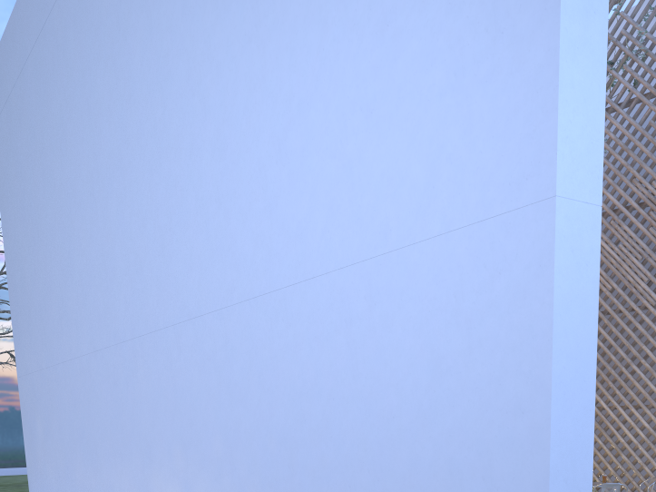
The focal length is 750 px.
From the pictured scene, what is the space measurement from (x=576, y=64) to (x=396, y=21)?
79cm

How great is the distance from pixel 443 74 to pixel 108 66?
11.3 feet

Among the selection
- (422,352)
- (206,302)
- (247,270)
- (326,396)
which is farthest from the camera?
(206,302)

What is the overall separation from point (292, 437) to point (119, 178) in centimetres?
269

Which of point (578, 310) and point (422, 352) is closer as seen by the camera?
point (578, 310)

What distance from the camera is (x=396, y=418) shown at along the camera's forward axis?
2.69 meters

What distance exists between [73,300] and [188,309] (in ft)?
7.86

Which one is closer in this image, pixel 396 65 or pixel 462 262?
pixel 462 262

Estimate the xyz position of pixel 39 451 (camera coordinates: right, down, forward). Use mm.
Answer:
(-2989, 1985, 7706)

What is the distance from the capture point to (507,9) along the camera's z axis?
2483 mm

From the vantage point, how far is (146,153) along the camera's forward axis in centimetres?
500

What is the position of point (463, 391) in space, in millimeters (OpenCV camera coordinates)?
(429, 428, 2407)

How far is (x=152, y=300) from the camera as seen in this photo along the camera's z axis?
488cm

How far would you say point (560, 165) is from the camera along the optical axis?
2233 millimetres

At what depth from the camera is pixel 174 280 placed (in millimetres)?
4578

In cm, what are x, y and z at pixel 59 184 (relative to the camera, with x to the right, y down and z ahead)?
(-211, -41, 673)

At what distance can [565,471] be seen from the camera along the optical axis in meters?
2.08

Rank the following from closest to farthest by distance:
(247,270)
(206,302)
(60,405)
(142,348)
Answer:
(247,270) < (206,302) < (142,348) < (60,405)

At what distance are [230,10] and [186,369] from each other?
169 centimetres

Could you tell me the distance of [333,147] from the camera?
322 centimetres

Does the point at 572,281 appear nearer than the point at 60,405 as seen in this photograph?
Yes

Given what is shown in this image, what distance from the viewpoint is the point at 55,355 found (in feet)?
23.0

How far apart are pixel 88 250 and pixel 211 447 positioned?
98.2 inches
